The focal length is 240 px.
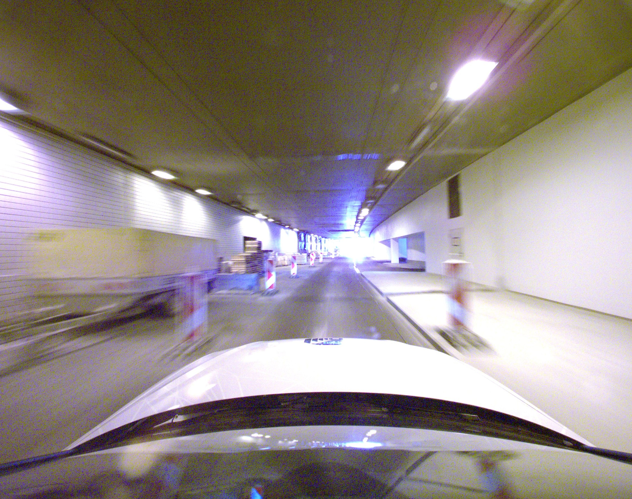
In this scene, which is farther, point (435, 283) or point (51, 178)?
point (435, 283)

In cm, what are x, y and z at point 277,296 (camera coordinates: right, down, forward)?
(-143, 156, 779)

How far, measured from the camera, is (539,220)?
575cm

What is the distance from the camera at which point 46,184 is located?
18.2ft

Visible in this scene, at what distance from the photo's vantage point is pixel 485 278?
7916 mm

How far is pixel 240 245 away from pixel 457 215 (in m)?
13.4

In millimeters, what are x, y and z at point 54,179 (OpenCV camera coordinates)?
(-6479, -1645, 5773)

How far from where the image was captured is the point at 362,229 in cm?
3572

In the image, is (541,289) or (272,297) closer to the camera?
(541,289)

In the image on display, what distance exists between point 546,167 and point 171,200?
1233 centimetres

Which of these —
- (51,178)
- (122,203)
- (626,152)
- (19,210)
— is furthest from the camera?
(122,203)

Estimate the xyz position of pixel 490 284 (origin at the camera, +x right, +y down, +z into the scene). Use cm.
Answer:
(548, 117, 761)

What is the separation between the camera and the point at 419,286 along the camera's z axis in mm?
8343

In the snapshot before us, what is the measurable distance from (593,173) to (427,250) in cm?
839

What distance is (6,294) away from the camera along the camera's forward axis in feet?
15.7

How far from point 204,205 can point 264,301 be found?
796 centimetres

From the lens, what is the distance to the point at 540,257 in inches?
228

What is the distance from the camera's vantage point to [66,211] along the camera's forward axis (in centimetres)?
600

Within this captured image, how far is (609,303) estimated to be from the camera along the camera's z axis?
4.36 metres

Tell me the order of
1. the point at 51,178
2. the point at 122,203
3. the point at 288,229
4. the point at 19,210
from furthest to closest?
the point at 288,229, the point at 122,203, the point at 51,178, the point at 19,210

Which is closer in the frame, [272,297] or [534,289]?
[534,289]

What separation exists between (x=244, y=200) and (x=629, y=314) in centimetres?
1447

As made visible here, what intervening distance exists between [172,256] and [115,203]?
4.16m
